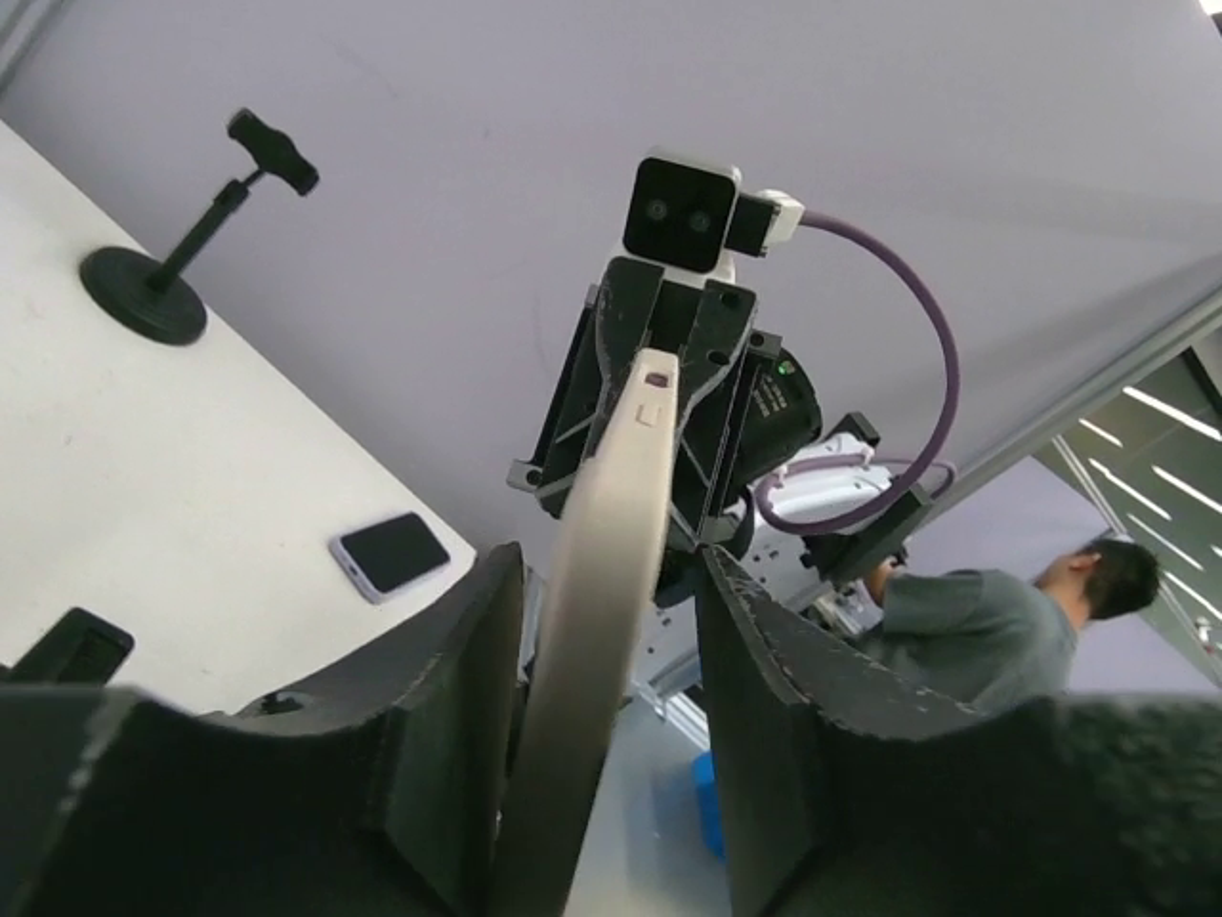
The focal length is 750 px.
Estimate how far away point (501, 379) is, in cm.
87.6
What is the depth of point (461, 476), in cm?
92.4
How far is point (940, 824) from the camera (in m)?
0.043
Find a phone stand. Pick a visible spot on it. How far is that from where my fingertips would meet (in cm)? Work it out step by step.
Where the fingertips would meet: pixel (607, 557), depth ≈ 14.9 cm
Phone stand: pixel (142, 291), depth ≈ 68.6 cm
Ahead = object depth − fingertip depth = 68.6 − 14.9 = 53.7 cm
Right of the fingertips ≈ -43.7 cm
Down from the fingertips ≈ -18.3 cm
Total distance = √(ahead² + right² + down²) = √(53.7² + (-43.7)² + (-18.3)²) = 71.6 cm
